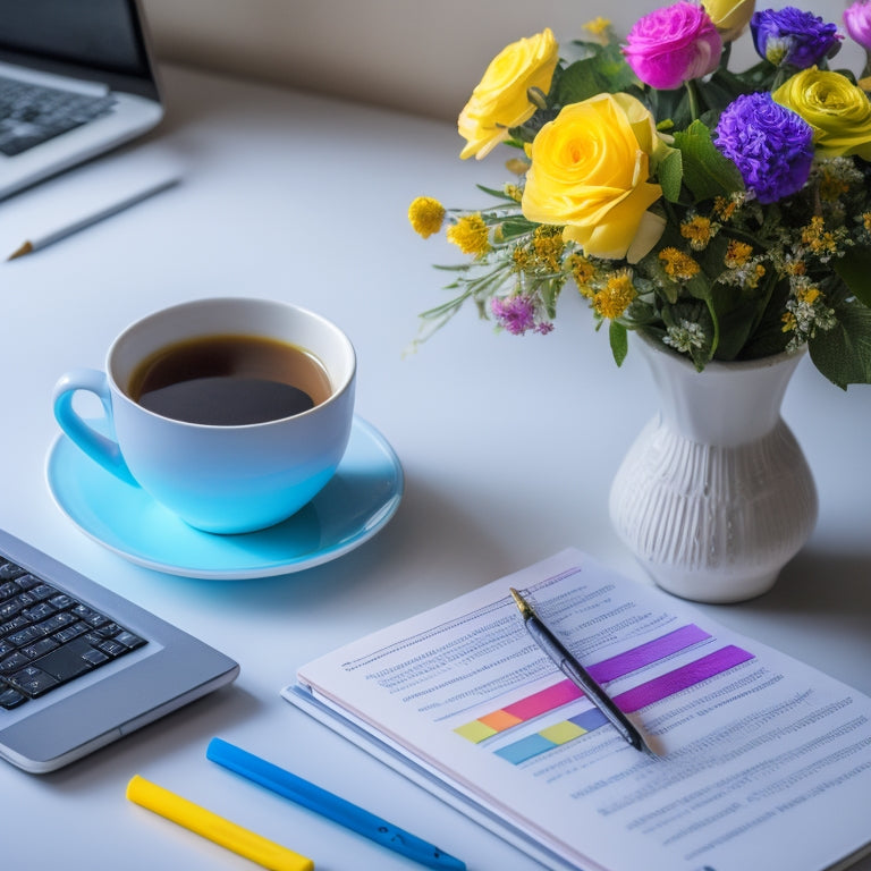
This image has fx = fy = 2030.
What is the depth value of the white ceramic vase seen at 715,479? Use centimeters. 83.2 centimeters
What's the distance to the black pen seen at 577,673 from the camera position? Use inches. 31.4 inches
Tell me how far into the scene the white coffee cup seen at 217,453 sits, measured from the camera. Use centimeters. 83.3 centimeters
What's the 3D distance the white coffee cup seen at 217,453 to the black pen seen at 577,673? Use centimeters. 17.3 centimeters
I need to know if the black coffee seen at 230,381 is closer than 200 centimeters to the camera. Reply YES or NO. YES
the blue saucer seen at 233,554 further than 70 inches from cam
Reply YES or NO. NO
